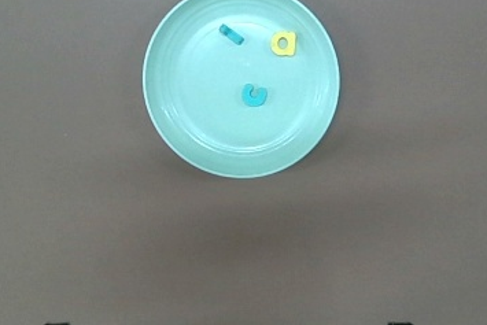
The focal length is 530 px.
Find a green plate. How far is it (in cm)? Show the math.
Pixel: (210, 48)
Endpoints: (171, 10), (311, 150)
Size in pixels = sqrt((311 - 171)^2 + (150 - 10)^2) = 198 px
Real size: about 19.8 cm
Depth = focal length * real size / size in pixels = 530 * 19.8 / 198 = 53.0 cm
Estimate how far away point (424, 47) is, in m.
0.549
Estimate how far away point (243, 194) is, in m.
0.583
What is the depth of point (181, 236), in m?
0.594
